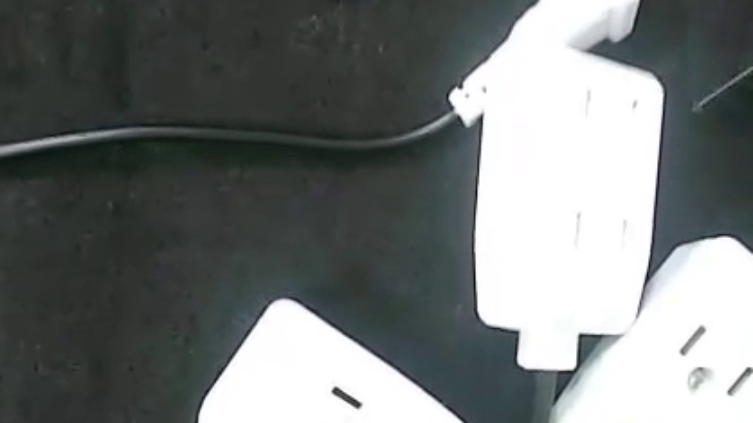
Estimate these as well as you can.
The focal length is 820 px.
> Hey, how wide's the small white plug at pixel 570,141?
Around 1.3 inches, I'd say.
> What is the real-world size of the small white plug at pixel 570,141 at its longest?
Approximately 2.2 inches.
